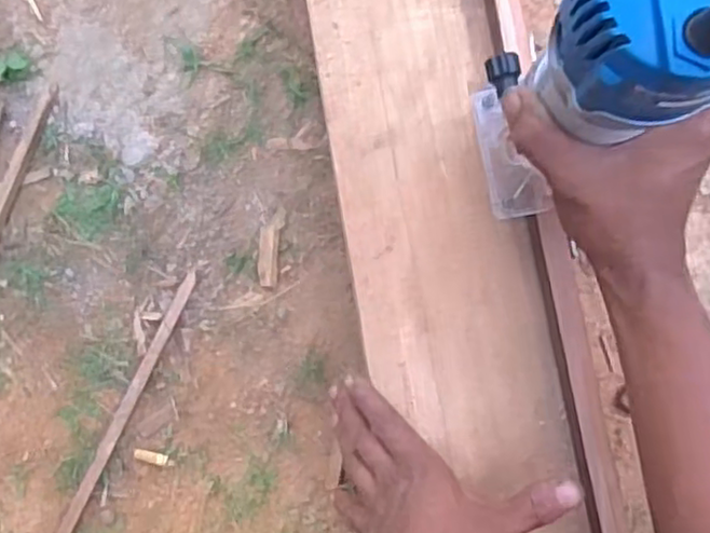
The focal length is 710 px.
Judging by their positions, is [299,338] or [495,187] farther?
[299,338]

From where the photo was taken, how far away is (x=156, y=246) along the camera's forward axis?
2.002ft

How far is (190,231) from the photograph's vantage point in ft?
2.006

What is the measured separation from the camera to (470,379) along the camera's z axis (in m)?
0.512

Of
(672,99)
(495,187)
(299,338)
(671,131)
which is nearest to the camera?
(672,99)

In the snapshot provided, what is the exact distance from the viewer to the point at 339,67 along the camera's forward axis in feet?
1.740

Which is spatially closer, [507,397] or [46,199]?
[507,397]

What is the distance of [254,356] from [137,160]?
20.0 cm

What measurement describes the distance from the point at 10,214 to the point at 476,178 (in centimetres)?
40.9

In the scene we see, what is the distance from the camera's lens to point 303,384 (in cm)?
59.5

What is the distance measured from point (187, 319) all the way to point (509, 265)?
0.272m

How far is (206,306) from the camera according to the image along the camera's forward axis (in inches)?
23.83

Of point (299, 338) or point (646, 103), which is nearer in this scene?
point (646, 103)

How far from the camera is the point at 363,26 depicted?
53.3 cm

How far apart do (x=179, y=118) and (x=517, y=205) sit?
30.3cm

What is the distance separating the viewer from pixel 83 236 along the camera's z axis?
61.8cm

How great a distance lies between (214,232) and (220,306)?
2.54 inches

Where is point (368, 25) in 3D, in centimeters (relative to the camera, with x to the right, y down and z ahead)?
(0.8, -17.8, 53.3)

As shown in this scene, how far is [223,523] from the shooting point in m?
0.583

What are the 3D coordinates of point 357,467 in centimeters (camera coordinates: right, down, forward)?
(0.1, 14.1, 50.2)

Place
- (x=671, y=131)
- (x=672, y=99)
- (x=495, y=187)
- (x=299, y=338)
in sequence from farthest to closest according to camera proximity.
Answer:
(x=299, y=338), (x=495, y=187), (x=671, y=131), (x=672, y=99)

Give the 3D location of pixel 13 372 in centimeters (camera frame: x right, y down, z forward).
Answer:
(-30.4, 9.4, 61.3)

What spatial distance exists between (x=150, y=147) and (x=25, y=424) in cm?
26.8
